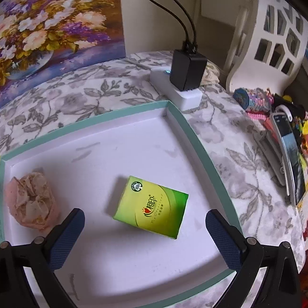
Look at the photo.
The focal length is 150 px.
[request] I'm about to grab the green tissue pack at pixel (152, 206). How wide is it? Measure in cm. Tell me briefly.
[reply] Something like 6.3 centimeters.
[request] In this image, which is closer: the green tissue pack at pixel (152, 206) or the black adapter at pixel (186, 76)? Tell me briefly.
[reply] The green tissue pack is closer.
